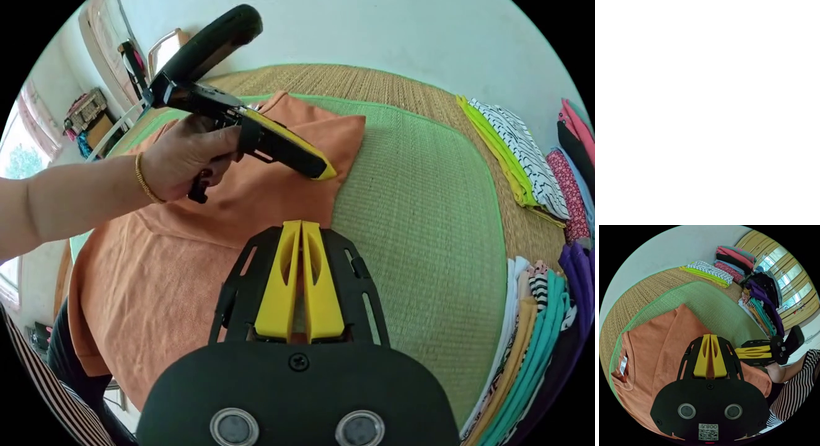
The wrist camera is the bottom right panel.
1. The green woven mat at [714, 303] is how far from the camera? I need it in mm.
271 mm
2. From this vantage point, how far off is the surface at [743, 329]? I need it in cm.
29.3 cm
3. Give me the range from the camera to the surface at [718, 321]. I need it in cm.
24.5 cm
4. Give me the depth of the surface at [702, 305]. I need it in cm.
24.0 cm
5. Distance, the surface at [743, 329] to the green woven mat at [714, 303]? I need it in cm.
19.0 cm
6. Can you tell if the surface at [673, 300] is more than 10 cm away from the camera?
yes
